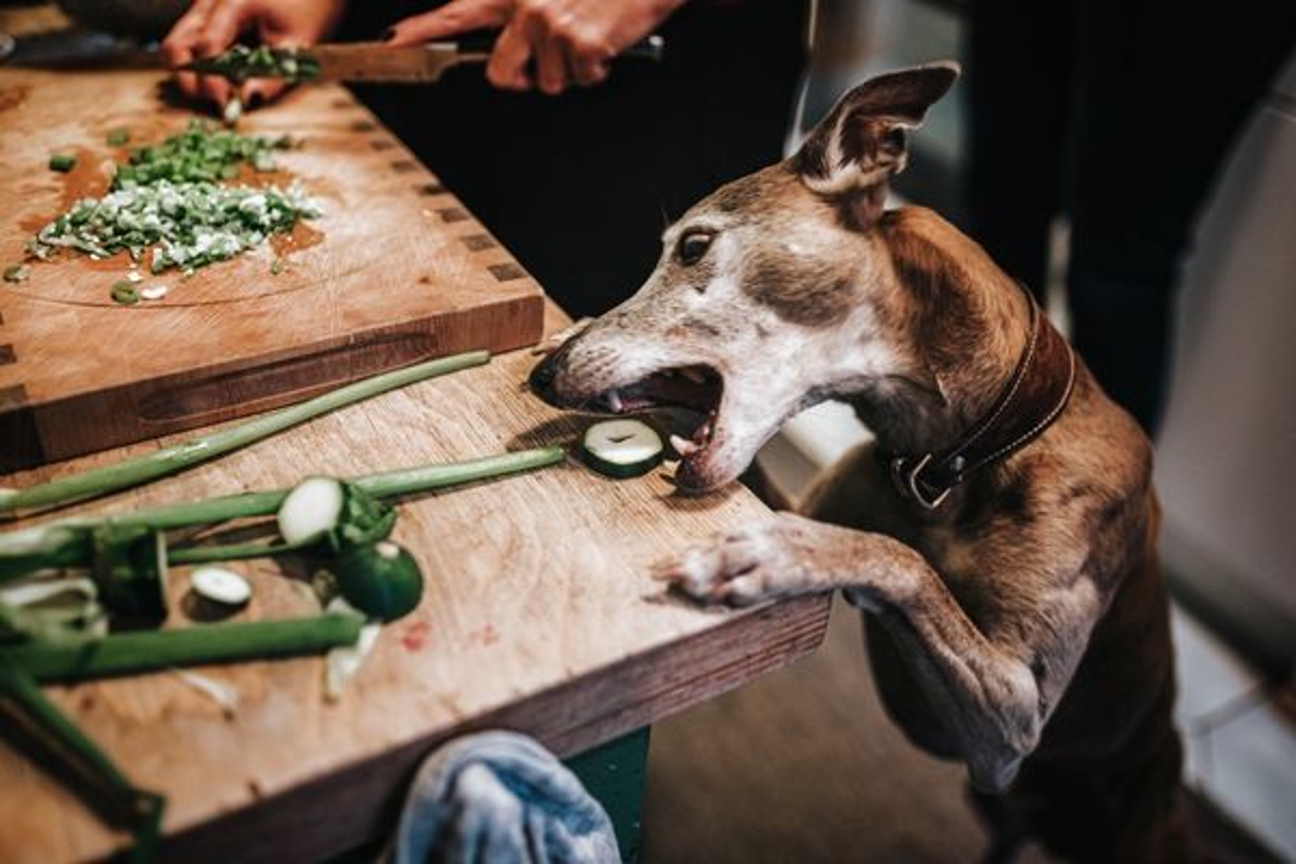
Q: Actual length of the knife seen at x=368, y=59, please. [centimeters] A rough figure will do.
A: about 29 cm
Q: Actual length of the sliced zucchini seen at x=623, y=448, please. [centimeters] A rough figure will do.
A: about 4 cm
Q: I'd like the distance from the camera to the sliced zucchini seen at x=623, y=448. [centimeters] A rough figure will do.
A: about 71 cm
